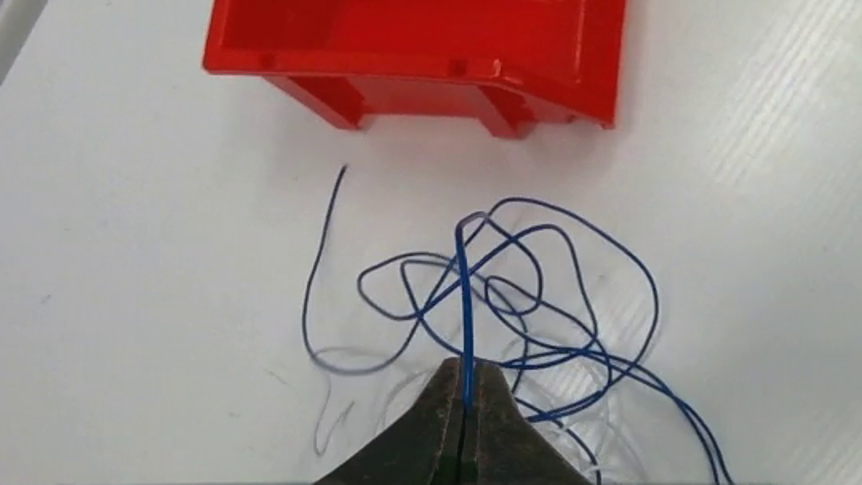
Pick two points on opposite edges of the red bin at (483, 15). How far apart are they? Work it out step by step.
Real size ≈ 18.3 cm
Opposite edges: (211, 24), (622, 24)
Size in pixels = 622 - 211 = 411 px
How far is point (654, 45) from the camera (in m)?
0.298
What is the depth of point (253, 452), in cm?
34.7
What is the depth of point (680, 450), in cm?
28.1
